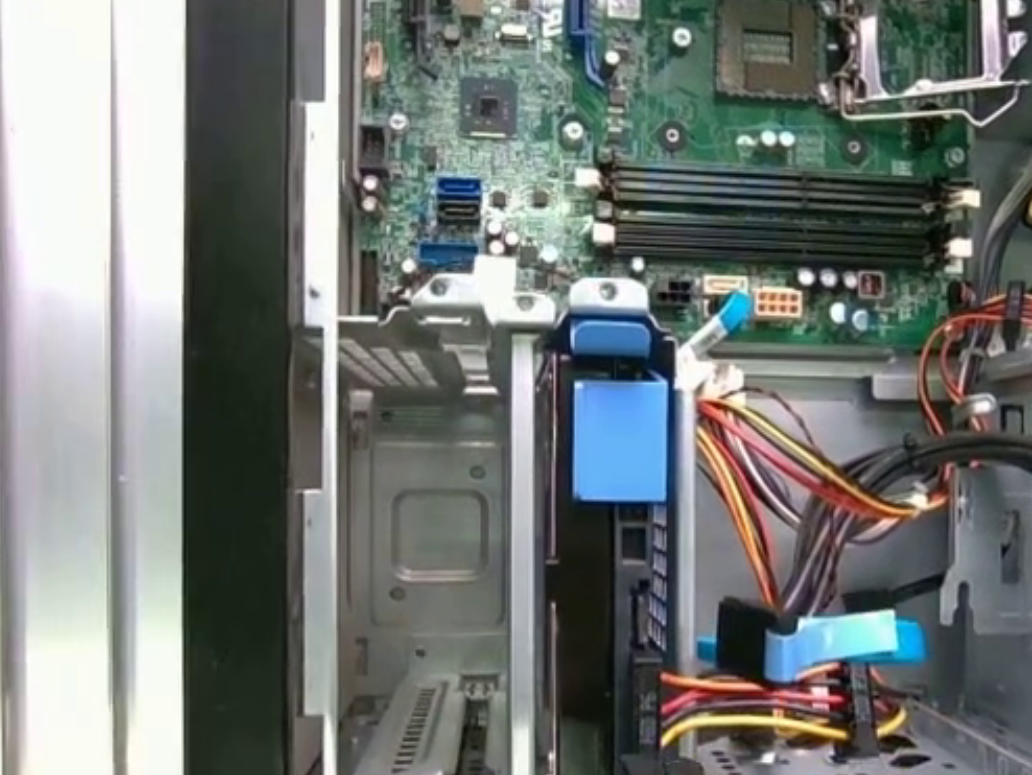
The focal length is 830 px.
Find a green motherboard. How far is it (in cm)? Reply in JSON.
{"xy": [502, 90], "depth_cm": 32.0}
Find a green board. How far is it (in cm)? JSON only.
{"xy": [646, 1], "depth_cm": 32.8}
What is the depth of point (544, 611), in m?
0.18
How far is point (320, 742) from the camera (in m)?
0.17
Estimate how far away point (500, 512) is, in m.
0.33
